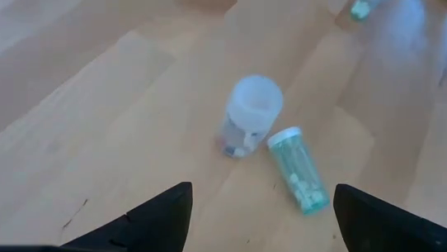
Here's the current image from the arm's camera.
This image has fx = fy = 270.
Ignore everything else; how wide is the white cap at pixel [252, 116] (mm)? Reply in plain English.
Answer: The white cap at pixel [252, 116] measures 31 mm across.
